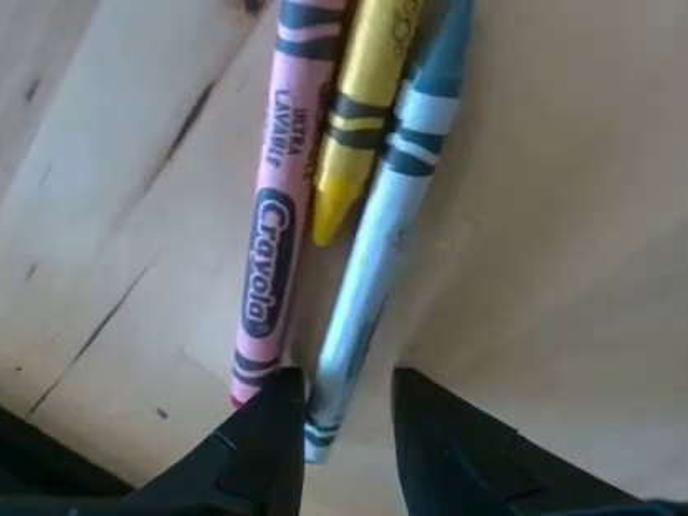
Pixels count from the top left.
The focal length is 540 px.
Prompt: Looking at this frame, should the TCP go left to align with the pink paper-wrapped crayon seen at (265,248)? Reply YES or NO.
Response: YES

